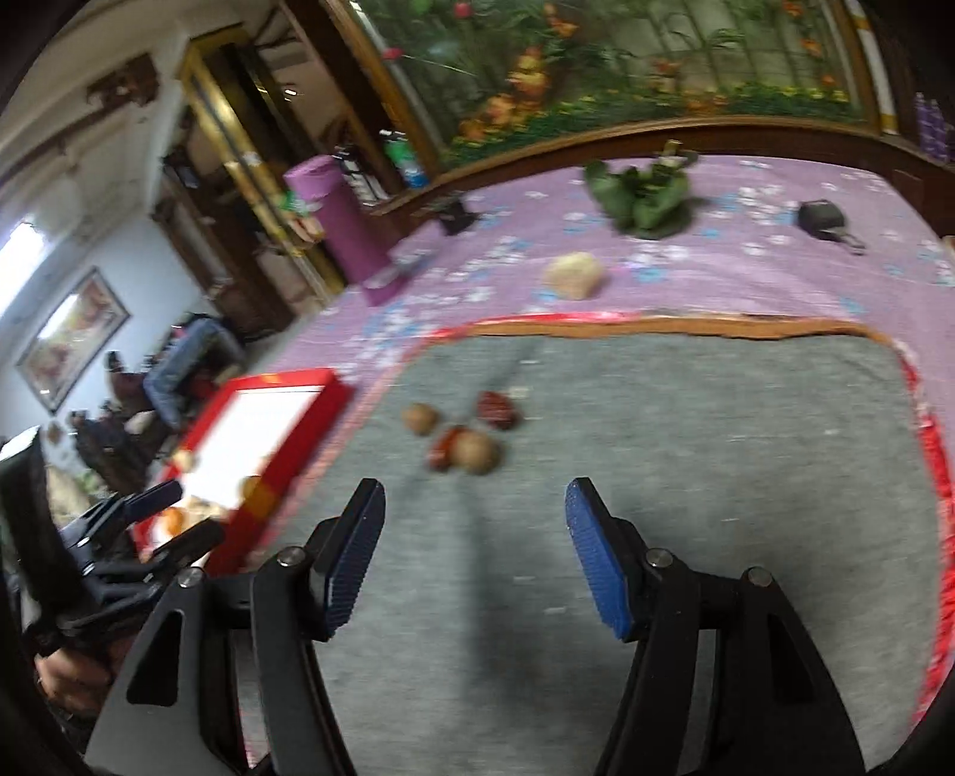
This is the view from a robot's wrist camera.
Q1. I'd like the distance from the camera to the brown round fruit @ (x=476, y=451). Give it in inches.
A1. roughly 7.5 in

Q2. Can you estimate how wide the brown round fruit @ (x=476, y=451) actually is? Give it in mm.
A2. roughly 27 mm

